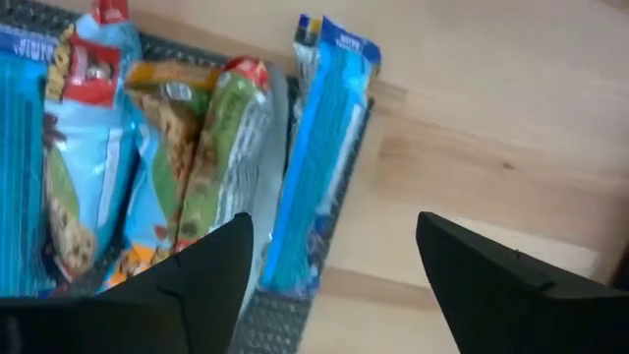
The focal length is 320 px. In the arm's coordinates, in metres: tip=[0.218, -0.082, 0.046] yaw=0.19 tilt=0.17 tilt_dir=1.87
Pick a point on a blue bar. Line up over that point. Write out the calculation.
Blue bar: pixel (324, 147)
Spot straight below the gripper: (337, 198)
Error right in the image ~ -0.006 m
Error up in the image ~ 0.023 m
Image right, in the arm's axes = (cos(yaw), sin(yaw)) = (cos(0.19), sin(0.19)) = (0.982, 0.189)
Image up, in the arm's axes = (-sin(yaw), cos(yaw)) = (-0.189, 0.982)
Move = error right * image right + error up * image up = -0.006 * (0.982, 0.189) + 0.023 * (-0.189, 0.982) = (-0.010, 0.021) m
Goal = tip + move = (0.218, -0.082) + (-0.010, 0.021) = (0.208, -0.061) m
Length of the move = sqrt((-0.010)**2 + 0.021**2) = 0.023 m
Lined up before the move (within 0.02 m)? 0.023 >= 0.02, so no
